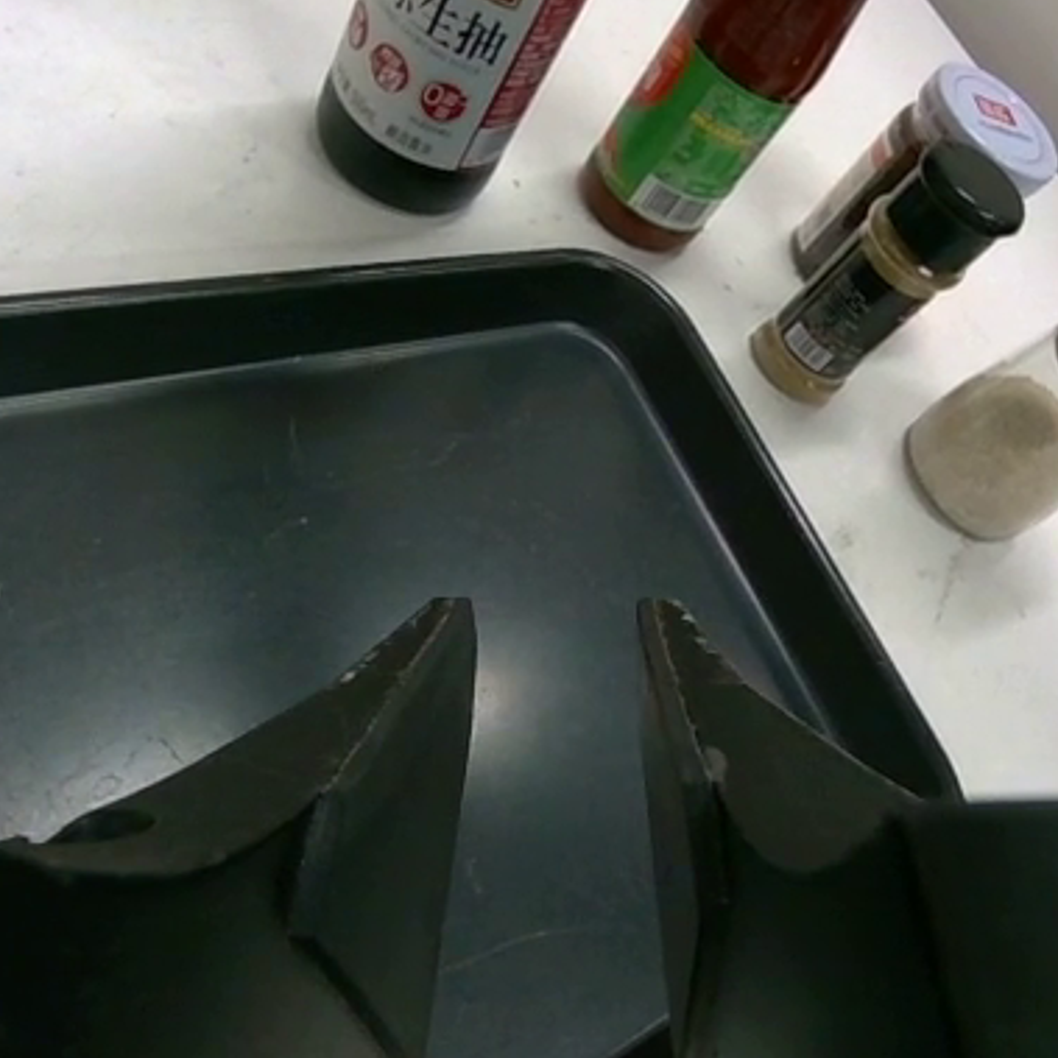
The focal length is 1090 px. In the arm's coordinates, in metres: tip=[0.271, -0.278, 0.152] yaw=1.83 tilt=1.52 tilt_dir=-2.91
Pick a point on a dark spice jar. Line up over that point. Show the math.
Dark spice jar: pixel (925, 233)
Going straight down, the gripper lands at: (283, 892)
Error right in the image ≈ 0.157 m
Error up in the image ≈ 0.215 m
Image right, in the arm's axes = (cos(yaw), sin(yaw)) = (cos(1.83), sin(1.83)) = (-0.256, 0.967)
Image up, in the arm's axes = (-sin(yaw), cos(yaw)) = (-0.967, -0.256)
Move = error right · image right + error up · image up = 0.157 · (-0.256, 0.967) + 0.215 · (-0.967, -0.256) = (-0.248, 0.097) m
Goal = tip + move = (0.271, -0.278) + (-0.248, 0.097) = (0.023, -0.181) m
Distance to move = √((-0.248)² + 0.097²) = 0.266 m
Already lined up (within 0.02 m)? 0.266 ≥ 0.02, so no
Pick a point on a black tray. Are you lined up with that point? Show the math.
Black tray: pixel (43, 542)
Going straight down, the gripper lands at: (283, 892)
Error right in the image ≈ -0.072 m
Error up in the image ≈ 0.073 m
Image right, in the arm's axes = (cos(yaw), sin(yaw)) = (cos(1.83), sin(1.83)) = (-0.256, 0.967)
Image up, in the arm's axes = (-sin(yaw), cos(yaw)) = (-0.967, -0.256)
Move = error right · image right + error up · image up = -0.072 · (-0.256, 0.967) + 0.073 · (-0.967, -0.256) = (-0.052, -0.088) m
Goal = tip + move = (0.271, -0.278) + (-0.052, -0.088) = (0.219, -0.366) m
Distance to move = √((-0.052)² + (-0.088)²) = 0.102 m
Lined up (within 0.02 m)? 0.102 ≥ 0.02, so no
